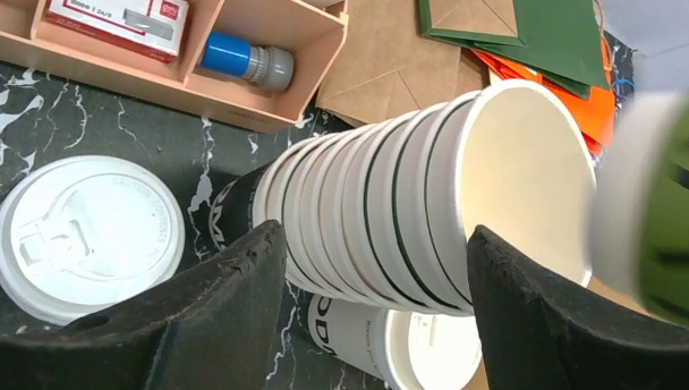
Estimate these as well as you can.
**Question:** What's the depth of the spot at pixel [179, 2] in this frame?
[A] 0.141 m
[B] 0.307 m
**Answer:** [B] 0.307 m

**Question:** Say the depth of the spot at pixel [601, 337].
[A] 0.062 m
[B] 0.032 m
[C] 0.017 m
**Answer:** [A] 0.062 m

**Question:** The spot at pixel [621, 61] farther than the spot at pixel [245, 348] by?
[A] 0.396 m
[B] 0.672 m
[C] 0.233 m
**Answer:** [B] 0.672 m

